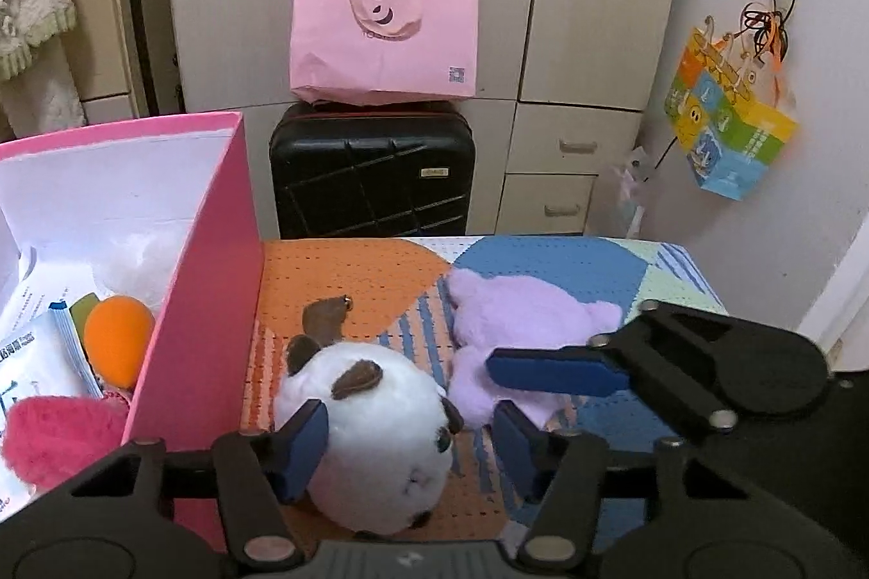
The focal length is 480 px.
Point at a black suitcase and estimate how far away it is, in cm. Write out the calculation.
Position in the image: (373, 171)
Opposite edges: (271, 171), (474, 166)
Size in the image = sqrt((474 - 271)^2 + (171 - 166)^2) = 203 px
Physical size ≈ 34.8 cm
Distance from the camera = focal length * physical size / size in the image = 480 * 34.8 / 203 = 82.3 cm
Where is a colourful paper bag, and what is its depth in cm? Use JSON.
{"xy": [728, 115], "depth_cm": 60.1}
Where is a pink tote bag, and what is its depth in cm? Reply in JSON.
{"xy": [384, 29], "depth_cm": 70.9}
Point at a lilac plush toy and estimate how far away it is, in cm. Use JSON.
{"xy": [523, 314], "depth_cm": 24.5}
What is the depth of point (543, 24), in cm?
84.0
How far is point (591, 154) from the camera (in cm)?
108.7
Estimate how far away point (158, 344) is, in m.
0.127
